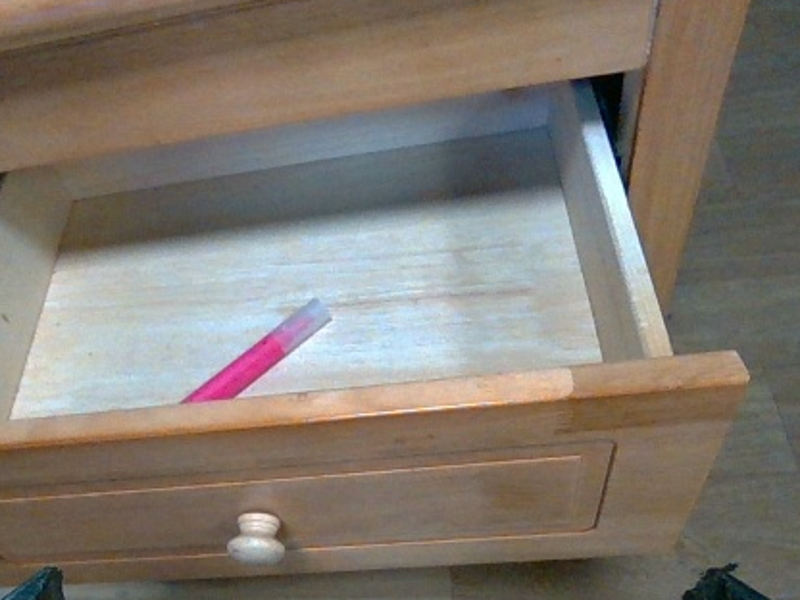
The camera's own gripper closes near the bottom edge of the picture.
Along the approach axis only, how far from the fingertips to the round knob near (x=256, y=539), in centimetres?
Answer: ~17.6 centimeters
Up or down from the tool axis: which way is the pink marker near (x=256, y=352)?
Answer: down
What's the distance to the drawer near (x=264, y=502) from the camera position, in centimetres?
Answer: ~31.9 centimeters
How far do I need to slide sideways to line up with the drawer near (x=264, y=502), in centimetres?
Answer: 2.4 centimeters left
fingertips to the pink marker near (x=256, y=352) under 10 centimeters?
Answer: no
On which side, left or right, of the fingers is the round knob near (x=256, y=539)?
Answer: left
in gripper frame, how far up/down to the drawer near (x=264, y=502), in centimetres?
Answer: 12.2 centimeters down
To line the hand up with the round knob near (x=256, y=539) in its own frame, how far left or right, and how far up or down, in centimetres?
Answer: 2.7 centimeters left, 13.6 centimeters down
